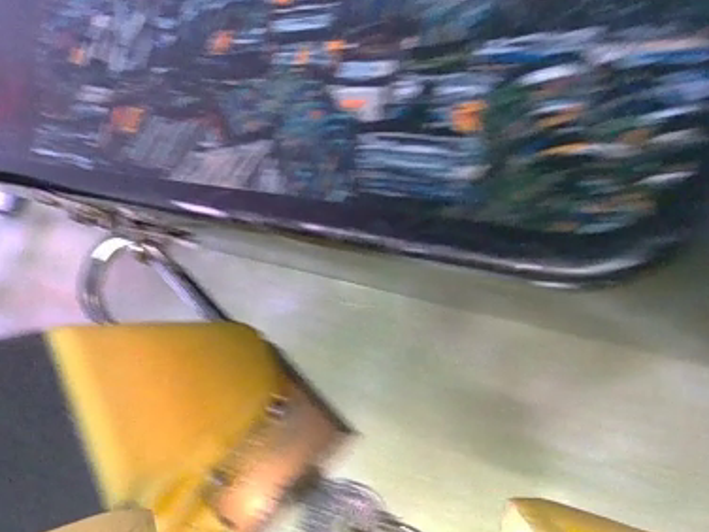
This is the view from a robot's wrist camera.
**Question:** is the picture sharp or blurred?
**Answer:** it's blurred, as if something was moving.

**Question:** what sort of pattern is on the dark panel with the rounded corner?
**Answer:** it has a busy, blurry mix of blue, white, green and orange patches.

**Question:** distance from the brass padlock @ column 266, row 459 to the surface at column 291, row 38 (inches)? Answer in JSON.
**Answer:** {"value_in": 3.0}

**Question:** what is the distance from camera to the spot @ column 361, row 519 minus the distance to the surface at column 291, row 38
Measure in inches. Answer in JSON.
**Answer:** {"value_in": 1.5}

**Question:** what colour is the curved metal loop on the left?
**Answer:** shiny silver

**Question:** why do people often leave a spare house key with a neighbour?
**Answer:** so they can still get in if they lose their own key or lock themselves out.

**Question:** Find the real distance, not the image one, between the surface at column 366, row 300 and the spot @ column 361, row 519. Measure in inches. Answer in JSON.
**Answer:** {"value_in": 2.6}

